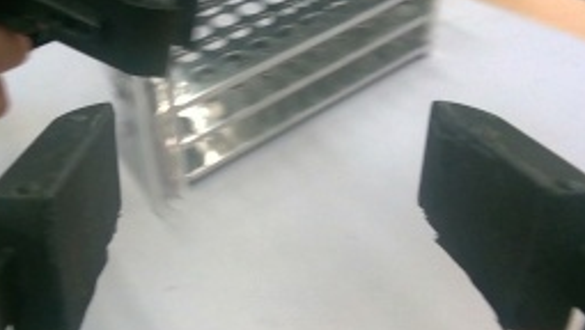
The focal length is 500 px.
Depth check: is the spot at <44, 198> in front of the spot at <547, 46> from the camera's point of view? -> Yes
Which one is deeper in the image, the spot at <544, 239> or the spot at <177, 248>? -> Between the spot at <544, 239> and the spot at <177, 248>, the one that lies farther from the camera is the spot at <177, 248>.
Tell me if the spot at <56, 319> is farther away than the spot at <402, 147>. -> No
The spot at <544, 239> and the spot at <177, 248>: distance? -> A straight line from the spot at <544, 239> to the spot at <177, 248> would be 0.259m long.
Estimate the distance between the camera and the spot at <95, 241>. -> The depth of the spot at <95, 241> is 0.082m.
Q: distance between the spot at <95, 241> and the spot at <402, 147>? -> Going straight from the spot at <95, 241> to the spot at <402, 147> covers 0.302m.
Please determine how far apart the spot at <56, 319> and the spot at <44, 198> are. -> The Euclidean distance from the spot at <56, 319> to the spot at <44, 198> measures 0.020m.
